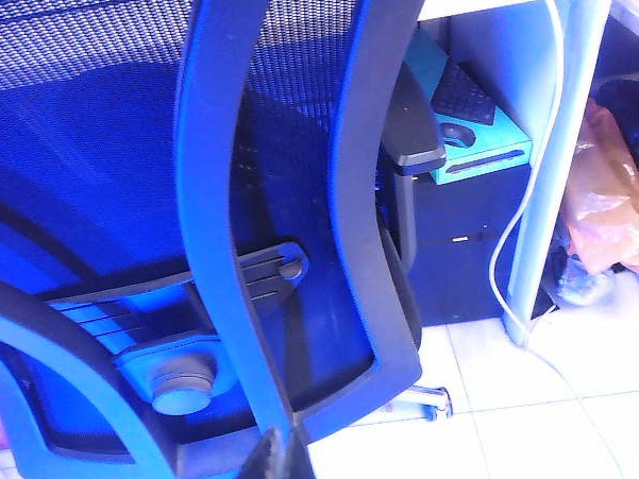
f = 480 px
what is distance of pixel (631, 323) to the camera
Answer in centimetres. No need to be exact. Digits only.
103
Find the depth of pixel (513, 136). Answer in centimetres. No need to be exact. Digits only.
79
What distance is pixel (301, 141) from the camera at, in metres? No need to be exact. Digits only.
0.36
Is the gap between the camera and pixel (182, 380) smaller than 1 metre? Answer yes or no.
yes
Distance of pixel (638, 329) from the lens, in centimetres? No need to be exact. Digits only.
102
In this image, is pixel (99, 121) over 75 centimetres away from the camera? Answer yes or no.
no
